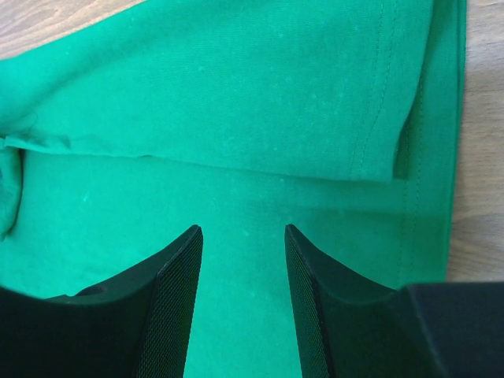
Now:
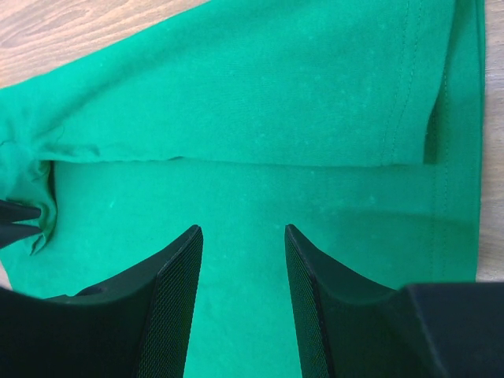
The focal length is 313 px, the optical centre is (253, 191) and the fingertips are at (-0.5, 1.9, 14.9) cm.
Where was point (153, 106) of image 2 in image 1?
[122, 100]
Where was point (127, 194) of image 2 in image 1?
[100, 188]
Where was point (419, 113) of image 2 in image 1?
[391, 126]
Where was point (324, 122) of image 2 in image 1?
[294, 128]
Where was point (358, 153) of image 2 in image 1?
[327, 164]
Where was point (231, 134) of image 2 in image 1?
[200, 135]
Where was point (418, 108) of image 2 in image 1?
[390, 120]
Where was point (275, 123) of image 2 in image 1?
[244, 125]
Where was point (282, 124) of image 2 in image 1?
[251, 127]
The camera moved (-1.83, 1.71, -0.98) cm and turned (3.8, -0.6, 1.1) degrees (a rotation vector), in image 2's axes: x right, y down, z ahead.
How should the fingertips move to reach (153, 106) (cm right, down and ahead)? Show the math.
Match in image 1: (122, 100)
Lens distortion: small
Corrected for the turn = (122, 100) rotated by (-3.8, 0.6, -1.1) degrees = (126, 125)
Disparity in x = 126 - 153 = -27 px
Pixels from centre = 126 - 253 = -127 px
Depth = (focal length * move right - pixels from centre * move ahead) / disparity = (313 * (-1.83) - (-127) * (-0.98)) / (-27) = (-572.79 - 124.46) / (-27) = -697.25 / (-27) = 25.8 cm
Right of the camera ≈ -8.4 cm
Down from the camera ≈ -7.0 cm
From the fingertips = (right, down, depth) - fingertips = (-8.4, -7.0, 25.8) - (-0.5, 1.9, 14.9) = (-7.9, -8.9, 10.9) cm
Between the fingers? no
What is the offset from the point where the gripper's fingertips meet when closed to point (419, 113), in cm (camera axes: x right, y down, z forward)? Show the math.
Match in image 1: (391, 126)
Lens distortion: small
Corrected for the turn = (391, 126) rotated by (-3.8, 0.6, -1.1) degrees = (392, 145)
Disparity in y = 145 - 113 = 32 px
Pixels from centre = 145 - 191 = -46 px
Depth = (focal length * move down - pixels from centre * move ahead) / disparity = (313 * 1.71 - (-46) * (-0.98)) / 32 = (535.23 - 45.08) / 32 = 490.15 / 32 = 15.3 cm
Right of the camera = (x - centre x) * depth / focal length = (419 - 253) * 15.3 / 313 = 8.1 cm
Down from the camera = (y - centre y) * depth / focal length = (113 - 191) * 15.3 / 313 = -3.8 cm
From the fingertips = (right, down, depth) - fingertips = (8.1, -3.8, 15.3) - (-0.5, 1.9, 14.9) = (8.6, -5.7, 0.4) cm
Between the fingers? no
